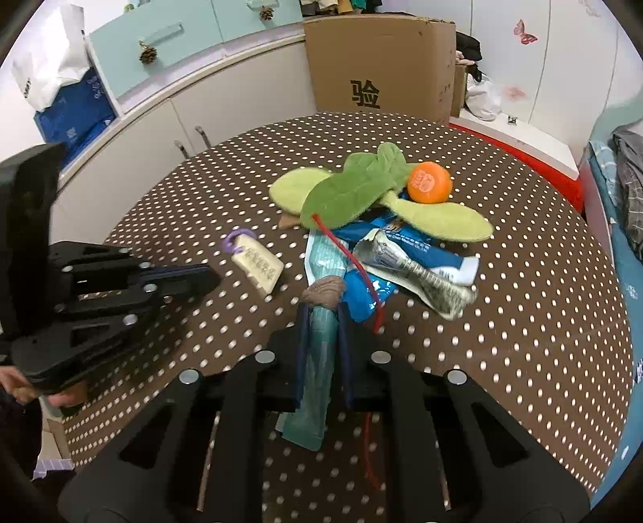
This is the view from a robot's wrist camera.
Q1. Locate the orange ball with one point.
A1. (429, 182)

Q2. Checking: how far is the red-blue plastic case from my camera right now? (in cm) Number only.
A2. not visible

Q3. How far is the long teal wrapper from where the picture was taken? (in cm) Number only.
A3. 10.3

Q4. What's the camera's distance to the blue wrapper at (422, 250)? (in cm) Number only.
A4. 12.4

Q5. Give the depth of the cardboard box relative to the camera. (in cm) Number only.
A5. 55.7

